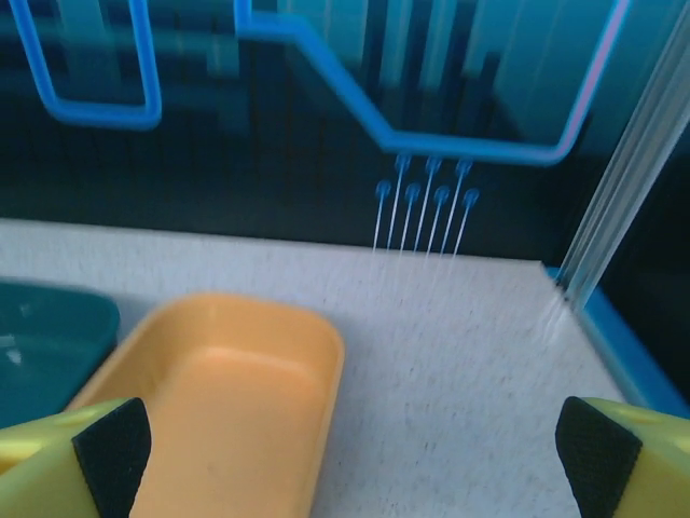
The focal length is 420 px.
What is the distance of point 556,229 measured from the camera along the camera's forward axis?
1.825 ft

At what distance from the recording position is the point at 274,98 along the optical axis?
1.526 ft

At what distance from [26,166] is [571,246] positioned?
0.700 m

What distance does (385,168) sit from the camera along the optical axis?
0.512 m

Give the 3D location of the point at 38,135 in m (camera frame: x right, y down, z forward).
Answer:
(-0.358, -0.149, 0.485)

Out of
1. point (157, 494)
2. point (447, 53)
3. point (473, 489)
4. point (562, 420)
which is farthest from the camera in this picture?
point (447, 53)

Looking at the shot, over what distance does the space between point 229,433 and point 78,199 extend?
1.262 ft

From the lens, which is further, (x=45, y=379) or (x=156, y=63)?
(x=156, y=63)

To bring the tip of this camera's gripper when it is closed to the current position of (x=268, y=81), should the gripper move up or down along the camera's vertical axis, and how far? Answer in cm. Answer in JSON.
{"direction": "up", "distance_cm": 23.1}

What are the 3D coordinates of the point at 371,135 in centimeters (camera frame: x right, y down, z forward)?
(2.9, -14.8, 48.9)

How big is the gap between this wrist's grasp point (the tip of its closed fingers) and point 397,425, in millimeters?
282

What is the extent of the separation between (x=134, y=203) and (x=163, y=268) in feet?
0.345

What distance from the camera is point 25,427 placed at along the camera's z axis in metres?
0.076

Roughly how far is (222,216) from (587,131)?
17.79 inches

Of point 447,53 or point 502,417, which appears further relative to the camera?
point 447,53

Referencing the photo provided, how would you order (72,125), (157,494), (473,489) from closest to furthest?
(157,494)
(473,489)
(72,125)

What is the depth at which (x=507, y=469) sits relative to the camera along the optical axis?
32.9 centimetres

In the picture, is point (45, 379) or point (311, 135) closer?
point (45, 379)

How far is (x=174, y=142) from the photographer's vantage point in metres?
0.491

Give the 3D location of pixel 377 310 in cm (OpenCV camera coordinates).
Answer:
(3.5, 5.2, 47.0)

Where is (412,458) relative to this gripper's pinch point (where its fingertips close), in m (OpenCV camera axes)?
(0.050, 0.119, 0.238)

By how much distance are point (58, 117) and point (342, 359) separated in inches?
16.94

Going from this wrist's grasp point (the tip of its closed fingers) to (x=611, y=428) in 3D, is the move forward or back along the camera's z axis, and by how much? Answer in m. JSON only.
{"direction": "back", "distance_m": 0.018}

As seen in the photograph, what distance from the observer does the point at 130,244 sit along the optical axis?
1.733 ft

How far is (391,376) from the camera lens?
0.396 m

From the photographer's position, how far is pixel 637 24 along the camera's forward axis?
16.54 inches

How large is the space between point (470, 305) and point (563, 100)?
0.251 m
